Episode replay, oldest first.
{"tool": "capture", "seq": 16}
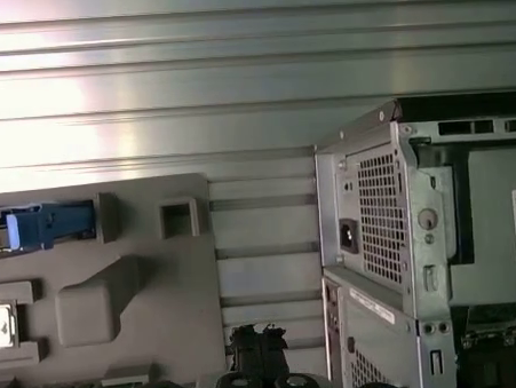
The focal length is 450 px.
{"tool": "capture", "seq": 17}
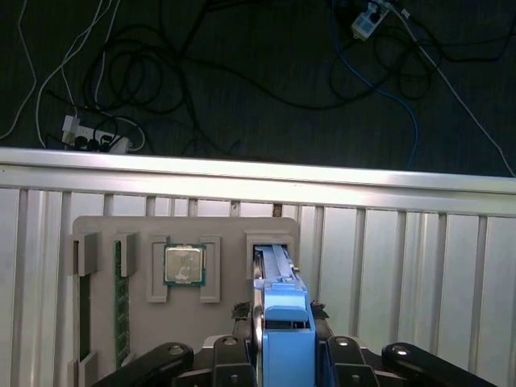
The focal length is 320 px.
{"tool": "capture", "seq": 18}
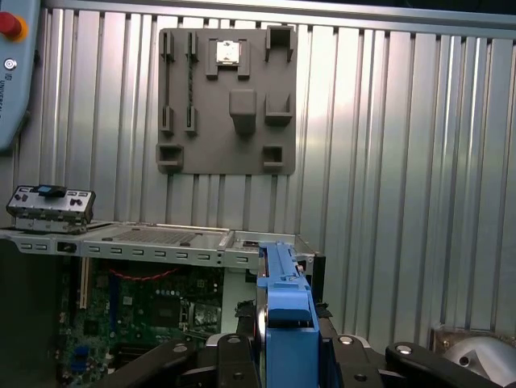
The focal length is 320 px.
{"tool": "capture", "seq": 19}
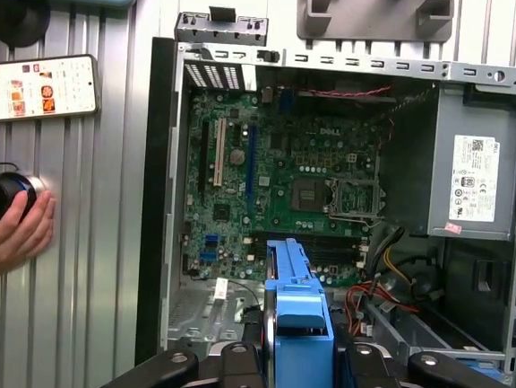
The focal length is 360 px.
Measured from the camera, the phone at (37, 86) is 46.9cm away.
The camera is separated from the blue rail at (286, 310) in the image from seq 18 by 12.4cm.
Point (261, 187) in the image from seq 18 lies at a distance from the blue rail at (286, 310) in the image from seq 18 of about 36.9cm.
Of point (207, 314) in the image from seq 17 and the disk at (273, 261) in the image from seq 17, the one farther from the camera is point (207, 314) in the image from seq 17.
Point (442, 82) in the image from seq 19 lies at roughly 31.4cm from the camera.
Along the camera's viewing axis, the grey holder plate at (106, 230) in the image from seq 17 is 28.8cm out.
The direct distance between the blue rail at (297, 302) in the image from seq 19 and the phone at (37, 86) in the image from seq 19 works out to 48.8cm.
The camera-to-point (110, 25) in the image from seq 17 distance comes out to 109.7cm.
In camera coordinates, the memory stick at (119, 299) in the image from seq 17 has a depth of 27.0cm.
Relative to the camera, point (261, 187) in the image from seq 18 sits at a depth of 48.8cm.
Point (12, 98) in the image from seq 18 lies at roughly 44.8cm from the camera.
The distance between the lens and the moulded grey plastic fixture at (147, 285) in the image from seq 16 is 35.9cm.
